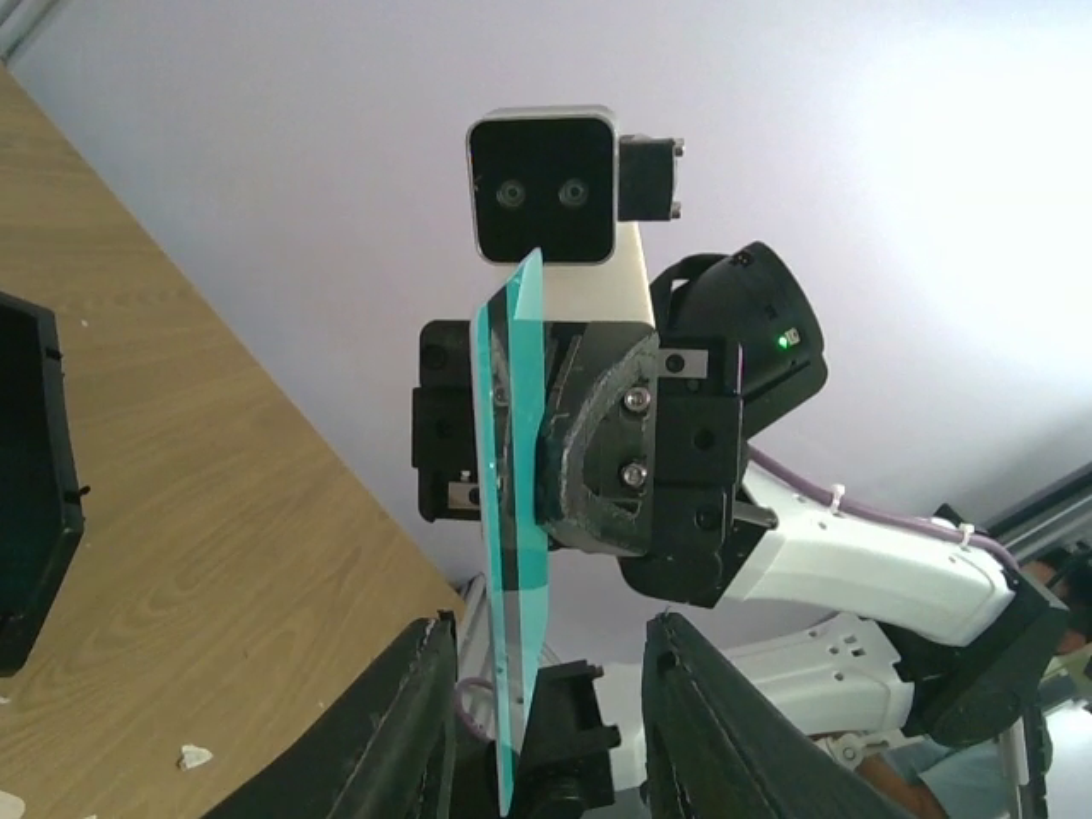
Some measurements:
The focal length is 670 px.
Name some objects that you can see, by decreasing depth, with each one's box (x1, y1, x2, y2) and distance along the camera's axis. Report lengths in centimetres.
white paper scrap: [177, 744, 213, 771], 35.3 cm
black plastic case: [0, 293, 85, 676], 29.3 cm

